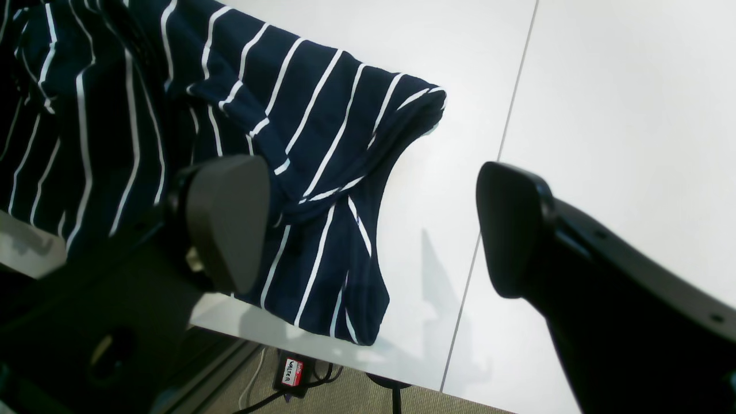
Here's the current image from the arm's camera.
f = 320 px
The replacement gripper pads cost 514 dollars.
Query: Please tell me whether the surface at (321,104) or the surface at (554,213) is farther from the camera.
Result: The surface at (321,104).
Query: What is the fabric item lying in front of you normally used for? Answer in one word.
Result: Wearing
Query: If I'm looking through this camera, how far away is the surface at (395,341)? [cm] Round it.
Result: About 22cm.
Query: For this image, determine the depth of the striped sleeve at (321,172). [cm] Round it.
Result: About 21cm.
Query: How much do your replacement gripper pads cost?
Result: The replacement gripper pads cost 514 dollars.
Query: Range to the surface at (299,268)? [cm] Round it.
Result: About 21cm.
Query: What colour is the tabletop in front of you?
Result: The tabletop is white.
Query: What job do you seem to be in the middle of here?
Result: I seem to be handling or folding a piece of clothing on a table.
